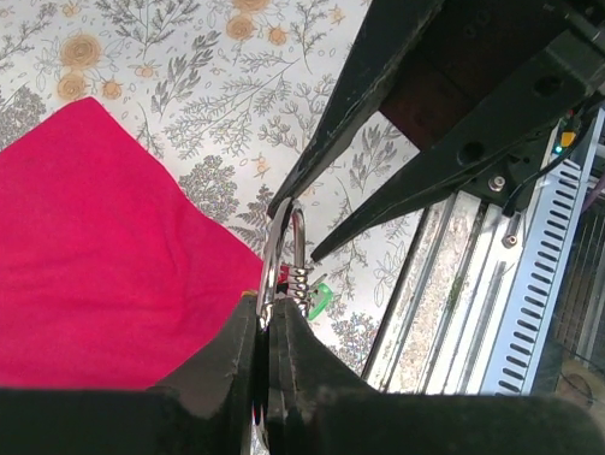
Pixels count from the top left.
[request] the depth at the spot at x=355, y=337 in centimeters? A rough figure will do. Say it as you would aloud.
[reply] thirty-nine centimetres
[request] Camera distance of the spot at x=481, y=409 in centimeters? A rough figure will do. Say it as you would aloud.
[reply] three centimetres
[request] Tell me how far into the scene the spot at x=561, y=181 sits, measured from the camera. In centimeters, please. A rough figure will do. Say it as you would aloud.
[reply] forty-six centimetres
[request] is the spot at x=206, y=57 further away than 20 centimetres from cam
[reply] yep
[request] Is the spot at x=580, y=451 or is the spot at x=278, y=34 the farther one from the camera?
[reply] the spot at x=278, y=34
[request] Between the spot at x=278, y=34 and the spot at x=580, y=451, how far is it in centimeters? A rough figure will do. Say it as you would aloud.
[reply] fifty centimetres
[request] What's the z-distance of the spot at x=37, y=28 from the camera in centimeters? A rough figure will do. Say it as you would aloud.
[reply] forty-six centimetres
